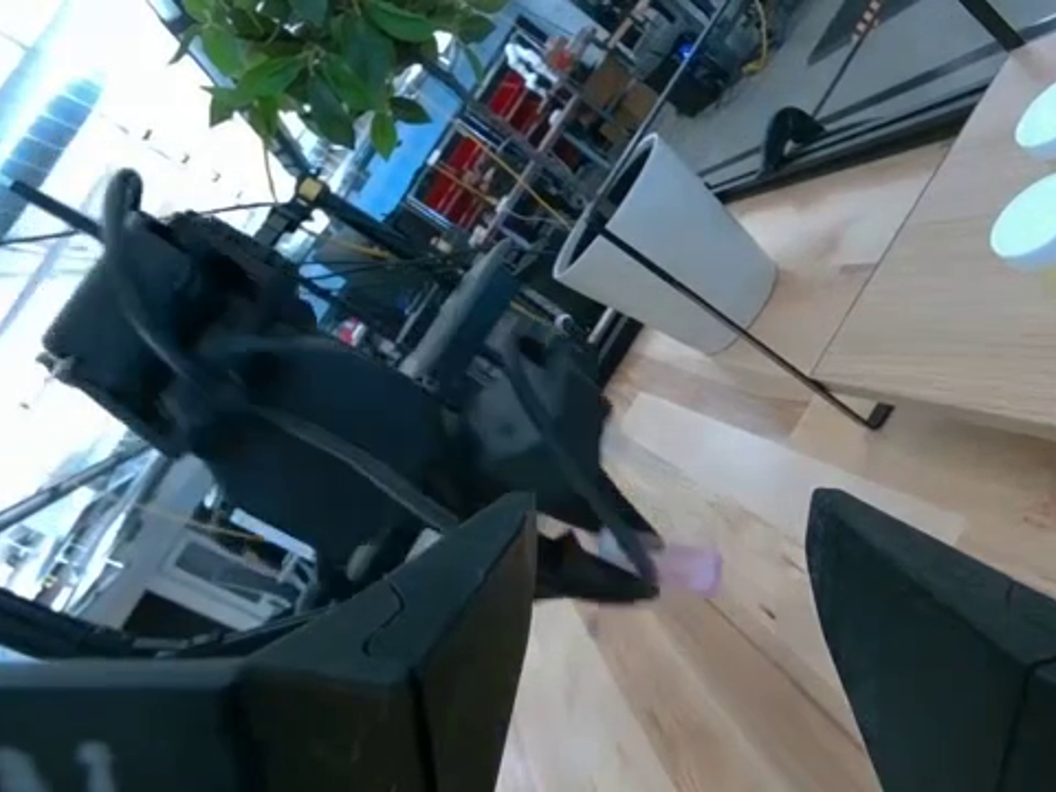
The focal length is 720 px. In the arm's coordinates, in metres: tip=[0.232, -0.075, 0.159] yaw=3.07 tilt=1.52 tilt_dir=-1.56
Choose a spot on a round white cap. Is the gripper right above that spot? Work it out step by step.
Round white cap: pixel (1050, 221)
Where the gripper would land: right of the image
Error right in the image ≈ 0.083 m (measured in the arm's xy plane; from this camera angle, the point appears left of the landing spot)
Error up in the image ≈ 0.092 m
Image right, in the arm's axes = (cos(yaw), sin(yaw)) = (cos(3.07), sin(3.07)) = (-0.997, 0.072)
Image up, in the arm's axes = (-sin(yaw), cos(yaw)) = (-0.072, -0.997)
Move = error right × image right + error up × image up = 0.083 × (-0.997, 0.072) + 0.092 × (-0.072, -0.997) = (-0.089, -0.086) m
Goal = tip + move = (0.232, -0.075) + (-0.089, -0.086) = (0.143, -0.161) m
Length of the move = √((-0.089)² + (-0.086)²) = 0.124 m
Lined up (within 0.02 m)? 0.124 ≥ 0.02, so no
